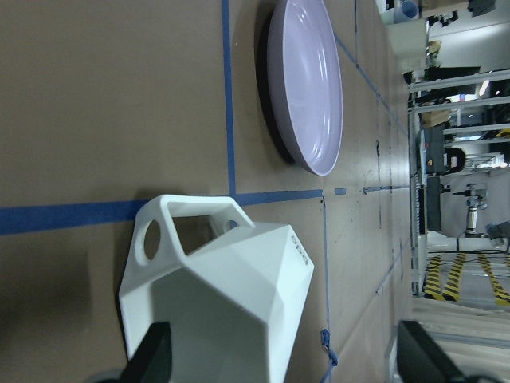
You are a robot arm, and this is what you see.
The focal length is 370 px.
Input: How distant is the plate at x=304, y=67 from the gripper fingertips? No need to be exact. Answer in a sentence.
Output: The plate at x=304, y=67 lies roughly 33 cm from the fingertips.
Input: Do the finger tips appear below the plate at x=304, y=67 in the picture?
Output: Yes.
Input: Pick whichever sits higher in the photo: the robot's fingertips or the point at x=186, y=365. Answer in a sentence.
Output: The robot's fingertips are higher in the photo.
